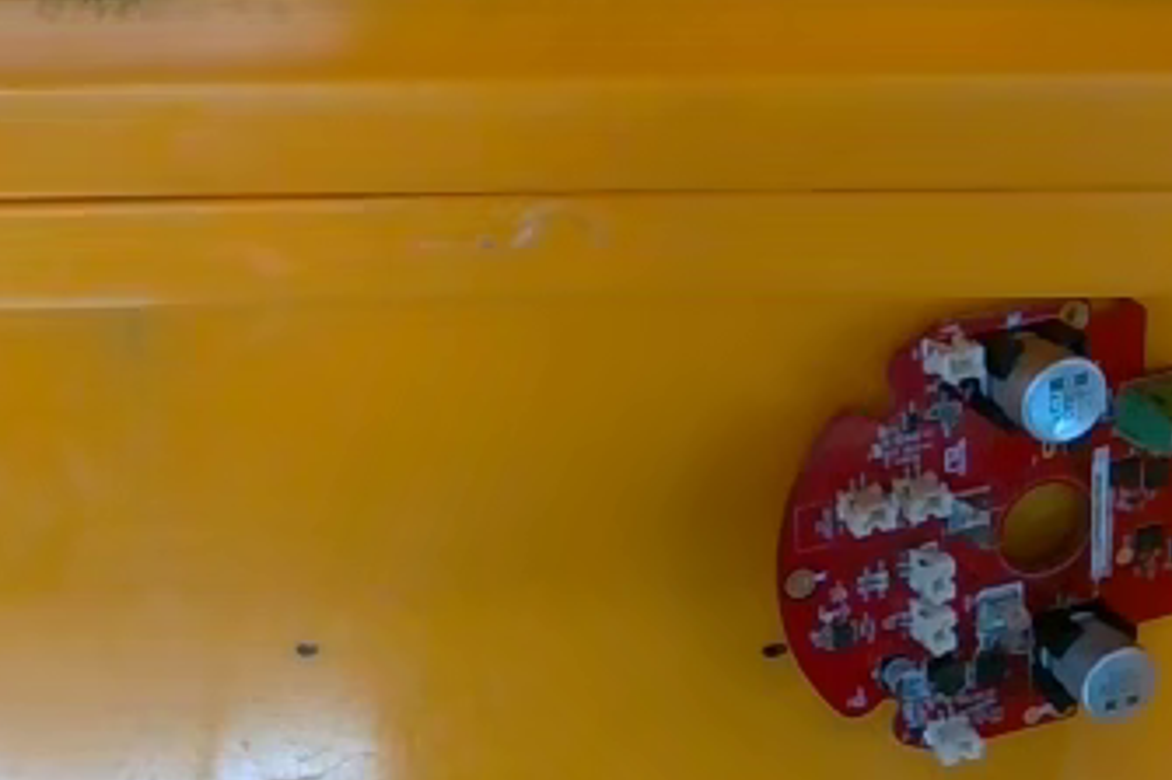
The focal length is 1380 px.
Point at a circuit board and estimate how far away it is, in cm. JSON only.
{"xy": [911, 557], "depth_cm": 25.7}
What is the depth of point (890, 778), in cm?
29.0
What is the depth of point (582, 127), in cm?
17.8
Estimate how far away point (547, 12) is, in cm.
23.2
